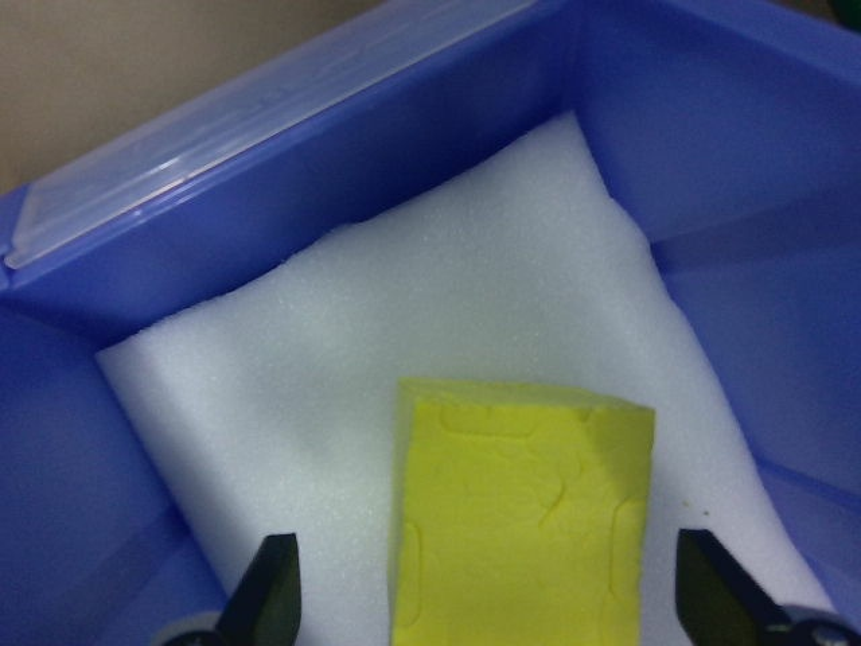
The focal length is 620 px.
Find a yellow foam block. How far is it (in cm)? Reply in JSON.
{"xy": [521, 524], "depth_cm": 14.0}
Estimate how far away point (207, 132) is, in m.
0.169
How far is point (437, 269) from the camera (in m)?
0.201
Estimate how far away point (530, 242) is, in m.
0.203
